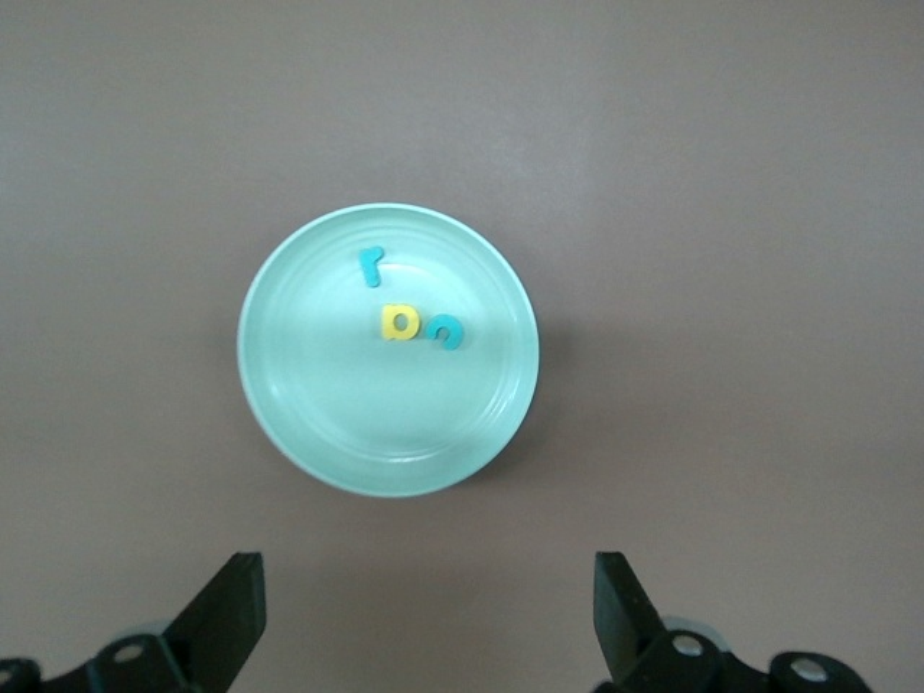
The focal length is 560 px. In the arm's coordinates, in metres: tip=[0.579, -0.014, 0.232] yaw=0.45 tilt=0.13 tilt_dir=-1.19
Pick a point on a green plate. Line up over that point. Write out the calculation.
Green plate: at (390, 419)
Spot straight below the gripper: (454, 370)
Error right in the image ~ -0.046 m
Error up in the image ~ -0.036 m
Image right, in the arm's axes = (cos(yaw), sin(yaw)) = (cos(0.45), sin(0.45)) = (0.900, 0.435)
Image up, in the arm's axes = (-sin(yaw), cos(yaw)) = (-0.435, 0.900)
Move = error right * image right + error up * image up = -0.046 * (0.900, 0.435) + (-0.036) * (-0.435, 0.900) = (-0.026, -0.052) m
Target = tip + move = (0.579, -0.014) + (-0.026, -0.052) = (0.553, -0.066) m
Length of the move = sqrt((-0.026)**2 + (-0.052)**2) = 0.058 m
Lined up before the move (within 0.02 m)? 0.058 >= 0.02, so no
